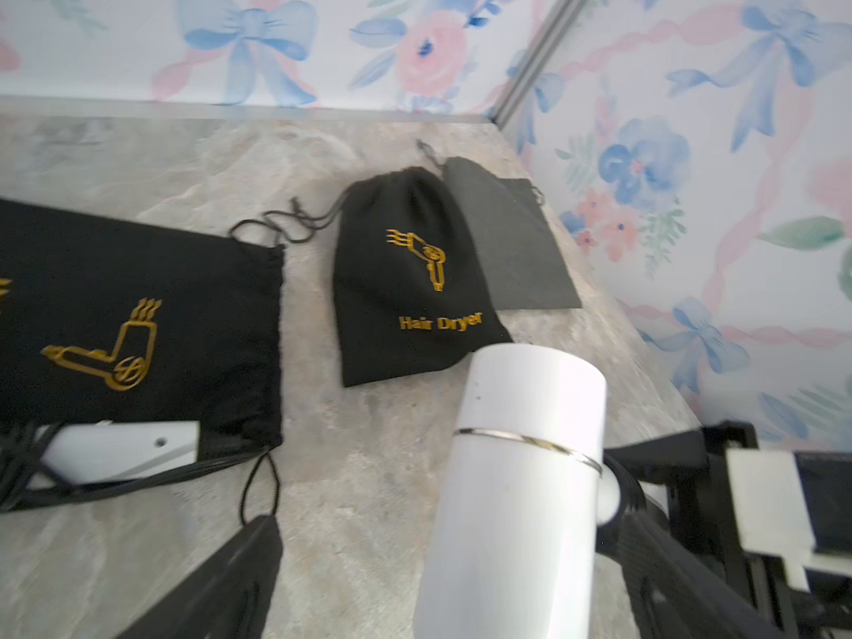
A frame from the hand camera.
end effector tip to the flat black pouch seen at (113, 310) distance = 322 mm
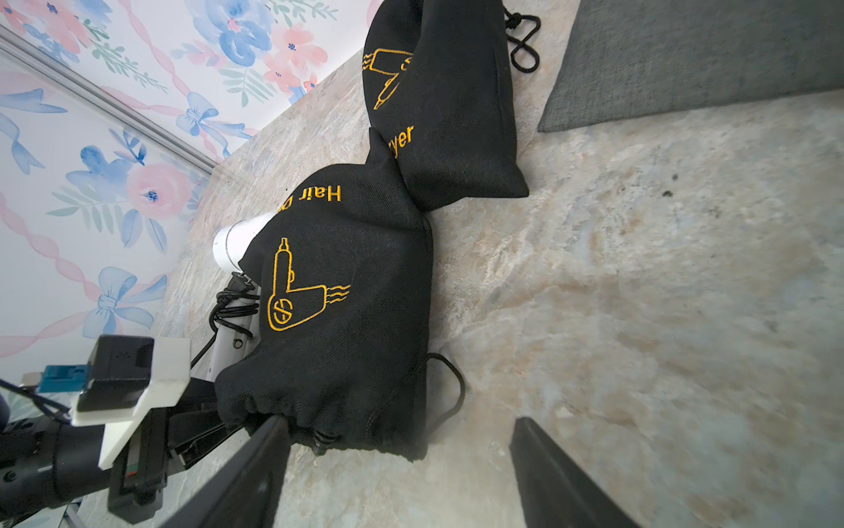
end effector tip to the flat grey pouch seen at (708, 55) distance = 286 mm
